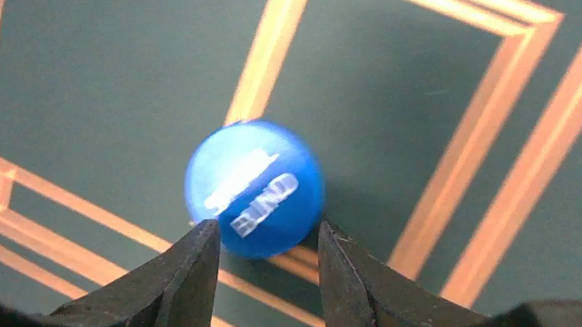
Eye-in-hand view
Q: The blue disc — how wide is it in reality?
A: about 4.6 centimetres
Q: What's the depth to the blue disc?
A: about 13.6 centimetres
